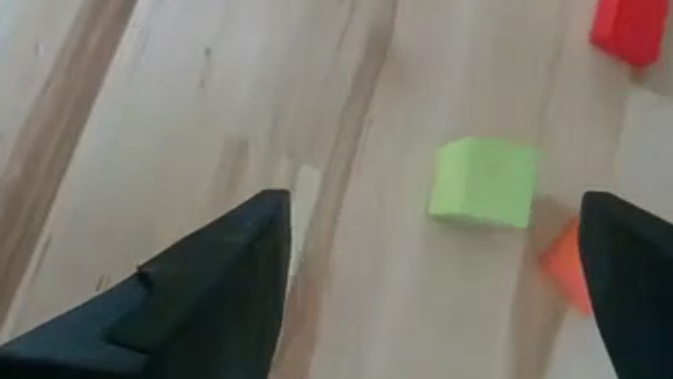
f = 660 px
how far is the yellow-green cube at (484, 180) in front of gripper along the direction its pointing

13.7 cm

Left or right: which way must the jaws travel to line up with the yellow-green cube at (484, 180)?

right

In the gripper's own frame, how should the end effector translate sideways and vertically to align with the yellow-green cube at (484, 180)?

right 2.7 cm, down 5.9 cm

